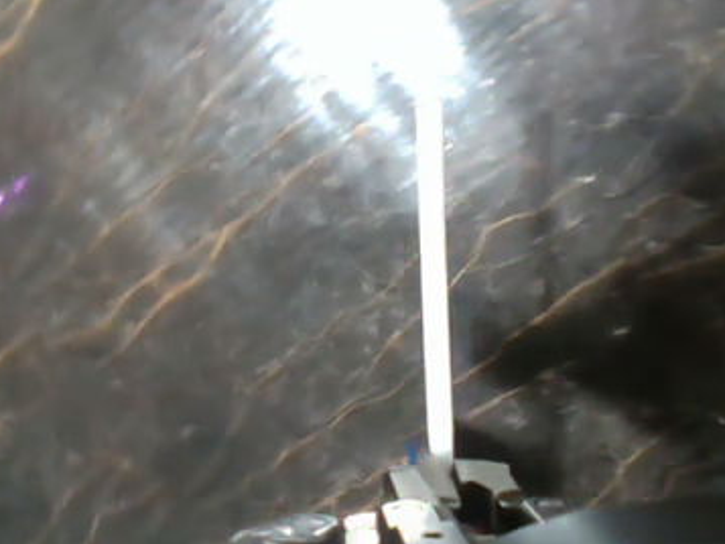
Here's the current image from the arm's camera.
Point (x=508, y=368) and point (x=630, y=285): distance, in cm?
Approximately 6.8 cm

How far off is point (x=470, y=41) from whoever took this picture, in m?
Approximately 0.418 m

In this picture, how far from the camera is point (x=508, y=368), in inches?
Approximately 17.7 in

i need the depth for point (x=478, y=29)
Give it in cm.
Approximately 41.7 cm

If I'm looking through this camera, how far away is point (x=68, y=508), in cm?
Approximately 49.6 cm

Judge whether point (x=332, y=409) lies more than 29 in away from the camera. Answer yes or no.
No

